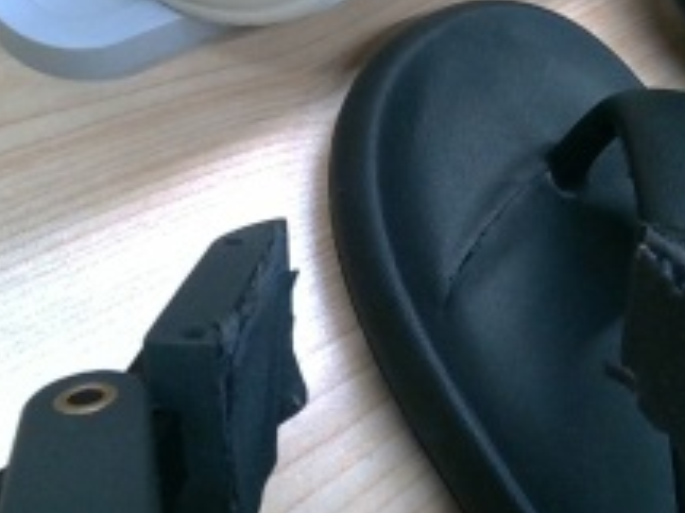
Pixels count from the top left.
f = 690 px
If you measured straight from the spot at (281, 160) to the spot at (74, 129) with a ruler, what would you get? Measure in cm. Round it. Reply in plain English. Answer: roughly 5 centimetres
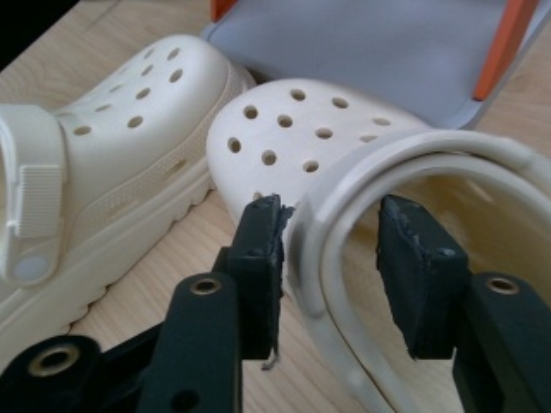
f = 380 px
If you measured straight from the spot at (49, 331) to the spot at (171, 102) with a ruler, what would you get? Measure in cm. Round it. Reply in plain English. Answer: roughly 15 centimetres
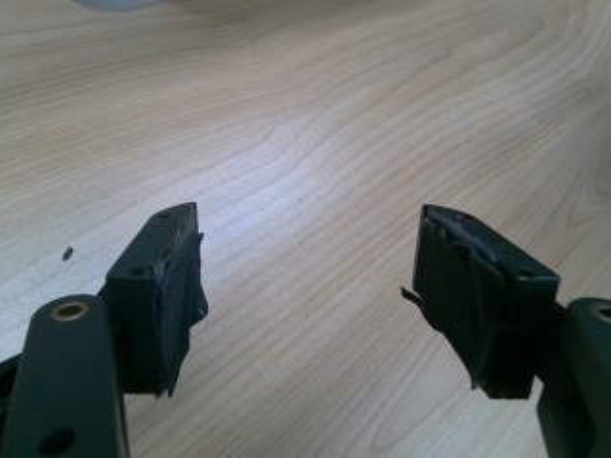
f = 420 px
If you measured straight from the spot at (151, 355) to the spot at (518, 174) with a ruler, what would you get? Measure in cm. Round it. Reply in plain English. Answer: roughly 25 centimetres
